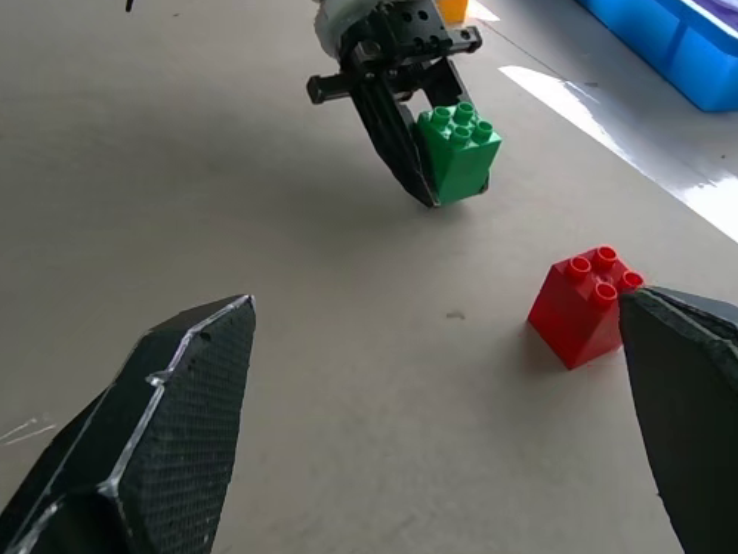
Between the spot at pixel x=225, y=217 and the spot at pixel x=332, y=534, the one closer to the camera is the spot at pixel x=332, y=534.
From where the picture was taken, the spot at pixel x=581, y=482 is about 208 mm away.
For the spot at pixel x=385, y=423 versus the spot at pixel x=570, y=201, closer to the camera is the spot at pixel x=385, y=423.
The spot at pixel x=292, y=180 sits 310 mm from the camera.
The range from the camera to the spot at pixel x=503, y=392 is 233 mm.
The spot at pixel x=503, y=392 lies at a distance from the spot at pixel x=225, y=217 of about 154 mm.
